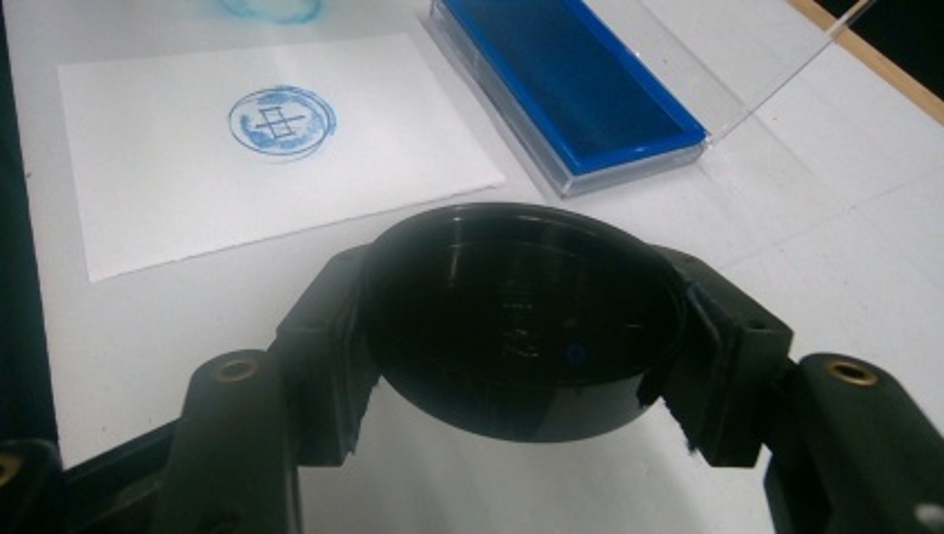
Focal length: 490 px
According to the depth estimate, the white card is 7.3 inches from the camera.
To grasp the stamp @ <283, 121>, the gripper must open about 1.6 inches.
